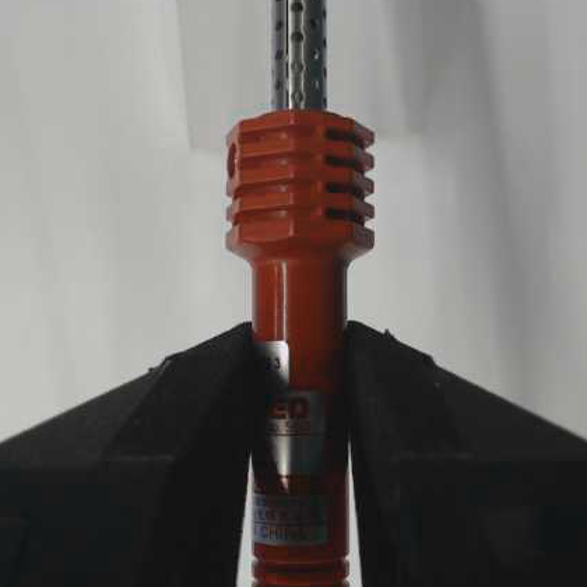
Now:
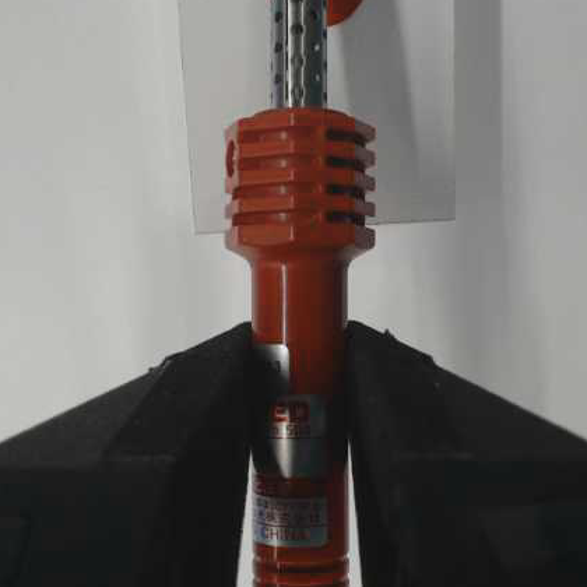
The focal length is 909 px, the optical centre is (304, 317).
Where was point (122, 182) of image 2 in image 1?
[124, 116]
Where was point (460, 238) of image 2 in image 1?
[435, 163]
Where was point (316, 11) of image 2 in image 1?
moved
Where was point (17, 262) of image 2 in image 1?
[29, 192]
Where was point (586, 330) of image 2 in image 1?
[554, 248]
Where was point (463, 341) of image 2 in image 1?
[441, 261]
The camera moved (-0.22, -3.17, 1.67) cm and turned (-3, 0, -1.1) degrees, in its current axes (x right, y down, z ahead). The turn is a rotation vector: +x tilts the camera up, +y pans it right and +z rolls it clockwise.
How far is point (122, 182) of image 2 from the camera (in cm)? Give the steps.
Match in image 1: (124, 116)
Lens distortion: small
Corrected for the turn = (124, 116) rotated by (3, 0, 1.1) degrees = (126, 62)
Disparity in y = 62 - 182 = -120 px
Pixels from centre = 62 - 317 = -255 px
Depth = (focal length × move down - pixels from centre × move ahead) / disparity = (909 × (-3.17) - (-255) × 1.67) / (-120) = (-2881.53 - (-425.85)) / (-120) = -2455.68 / (-120) = 20.5 cm
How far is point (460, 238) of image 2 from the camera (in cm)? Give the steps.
Match in image 1: (435, 163)
Lens distortion: small
Corrected for the turn = (435, 163) rotated by (3, 0, 1.1) degrees = (440, 116)
Disparity in y = 116 - 238 = -122 px
Pixels from centre = 116 - 317 = -201 px
Depth = (focal length × move down - pixels from centre × move ahead) / disparity = (909 × (-3.17) - (-201) × 1.67) / (-122) = (-2881.53 - (-335.67)) / (-122) = -2545.86 / (-122) = 20.9 cm
